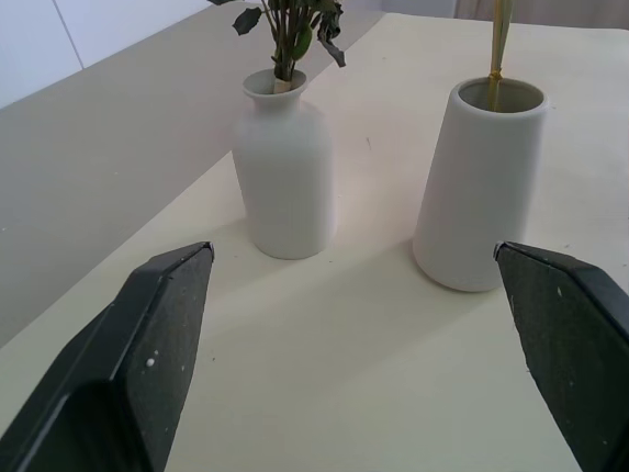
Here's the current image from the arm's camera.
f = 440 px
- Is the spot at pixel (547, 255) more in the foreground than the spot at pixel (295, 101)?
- Yes
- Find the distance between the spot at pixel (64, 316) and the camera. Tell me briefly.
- I'd estimate 33.4 cm.
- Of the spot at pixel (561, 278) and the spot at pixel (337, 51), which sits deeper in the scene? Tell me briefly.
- I think the spot at pixel (337, 51).
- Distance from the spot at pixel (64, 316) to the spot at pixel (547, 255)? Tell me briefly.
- My estimate is 35.2 cm.
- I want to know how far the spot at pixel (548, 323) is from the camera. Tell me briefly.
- That's 8.2 cm.
